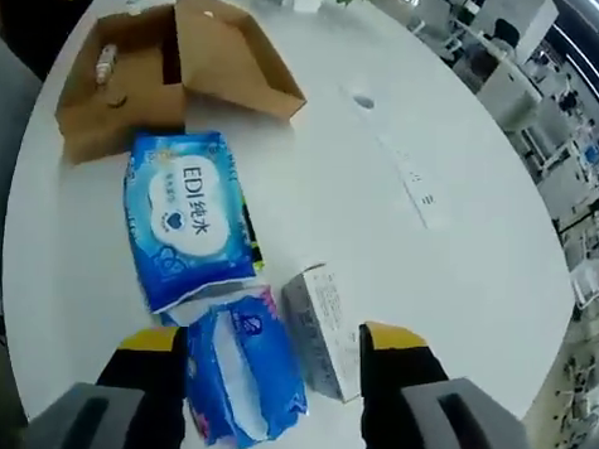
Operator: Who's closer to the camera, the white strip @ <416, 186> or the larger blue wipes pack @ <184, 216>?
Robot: the larger blue wipes pack
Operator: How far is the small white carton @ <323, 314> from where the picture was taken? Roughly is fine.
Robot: 8 in
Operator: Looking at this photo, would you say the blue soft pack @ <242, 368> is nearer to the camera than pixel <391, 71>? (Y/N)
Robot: Y
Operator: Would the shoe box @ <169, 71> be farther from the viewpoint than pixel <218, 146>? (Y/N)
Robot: Y
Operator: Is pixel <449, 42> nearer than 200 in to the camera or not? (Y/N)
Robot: Y
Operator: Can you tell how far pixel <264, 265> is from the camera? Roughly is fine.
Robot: 11 in
